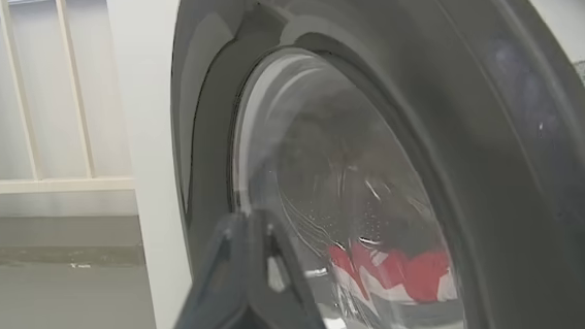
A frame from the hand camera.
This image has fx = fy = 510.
* **farther from camera (the surface at (x=80, y=297) vs the surface at (x=102, y=201)):** the surface at (x=102, y=201)
* **Euclidean the surface at (x=60, y=209)–the surface at (x=15, y=23):** 0.52 m
* **the surface at (x=15, y=23) depth from viewpoint:** 1.21 m
* **depth to the surface at (x=31, y=204):** 1.41 m
